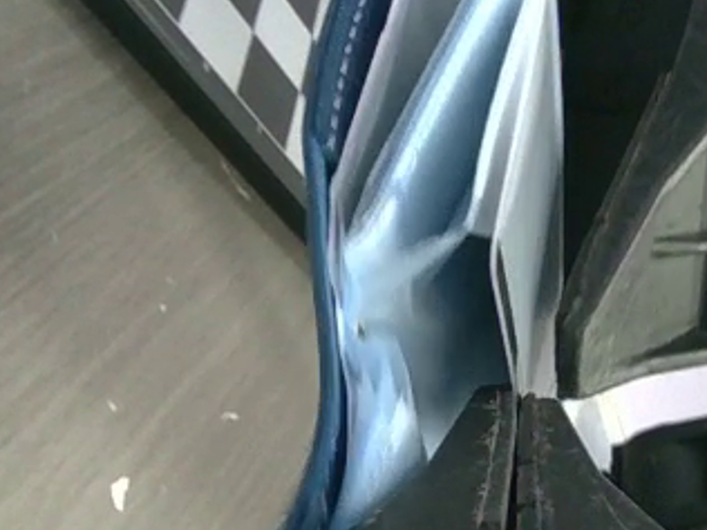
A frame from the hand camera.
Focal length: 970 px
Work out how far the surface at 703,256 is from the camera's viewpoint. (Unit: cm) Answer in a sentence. In this image, the depth of the surface at 703,256 is roughly 19.4 centimetres.
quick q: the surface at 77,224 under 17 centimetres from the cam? nope
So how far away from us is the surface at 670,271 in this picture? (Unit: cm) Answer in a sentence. In camera coordinates, the surface at 670,271 has a depth of 18.5 centimetres.
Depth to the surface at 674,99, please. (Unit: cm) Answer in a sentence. The z-distance from the camera to the surface at 674,99 is 17.9 centimetres.
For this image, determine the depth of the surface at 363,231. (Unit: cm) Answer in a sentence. Measured from the camera, the surface at 363,231 is 13.9 centimetres away.
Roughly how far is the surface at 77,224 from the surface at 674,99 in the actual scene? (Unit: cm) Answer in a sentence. The direct distance between the surface at 77,224 and the surface at 674,99 works out to 21.2 centimetres.
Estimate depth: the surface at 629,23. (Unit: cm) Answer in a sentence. The z-distance from the camera to the surface at 629,23 is 21.0 centimetres.
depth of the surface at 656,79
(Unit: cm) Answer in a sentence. The distance between the camera and the surface at 656,79 comes out to 19.7 centimetres.
